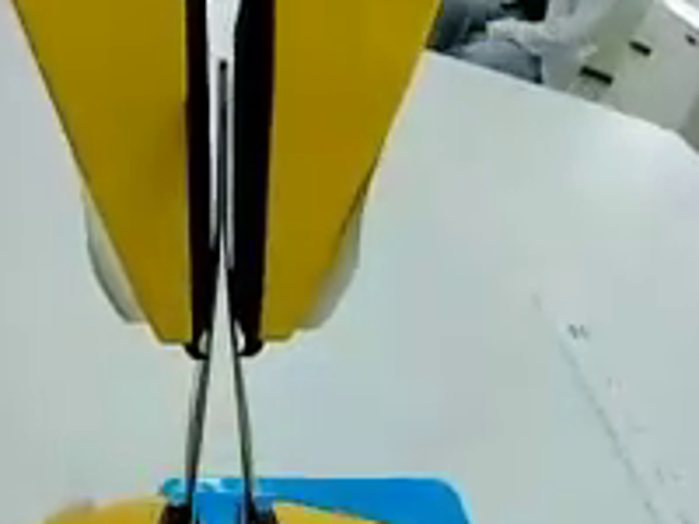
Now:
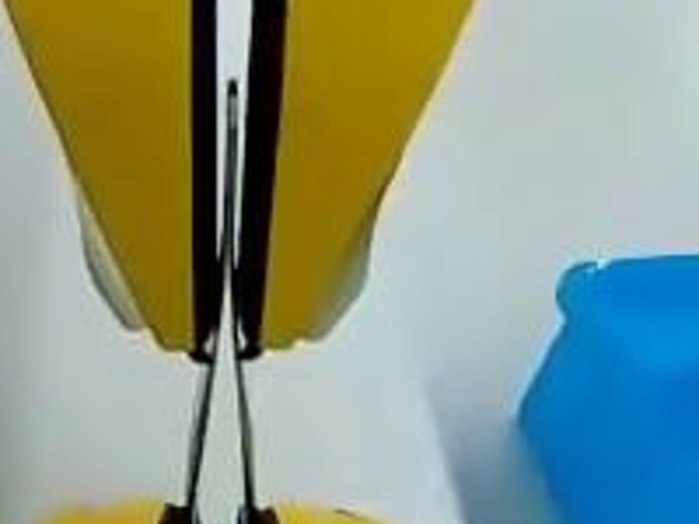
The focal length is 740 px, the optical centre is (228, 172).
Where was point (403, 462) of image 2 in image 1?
out of view
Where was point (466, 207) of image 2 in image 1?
[165, 381]
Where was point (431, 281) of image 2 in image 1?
[108, 447]
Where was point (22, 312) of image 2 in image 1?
out of view
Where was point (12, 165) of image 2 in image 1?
out of view
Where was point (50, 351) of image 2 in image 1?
out of view
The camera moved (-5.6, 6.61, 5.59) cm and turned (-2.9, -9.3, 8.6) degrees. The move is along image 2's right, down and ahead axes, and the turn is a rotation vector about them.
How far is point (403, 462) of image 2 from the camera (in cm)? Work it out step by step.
In image 1: out of view, so can't triangulate
Estimated depth ≈ 18.7 cm
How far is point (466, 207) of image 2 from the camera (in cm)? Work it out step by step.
In image 1: (165, 381)
Lens distortion: too large to triangulate
Estimated depth ≈ 28.4 cm
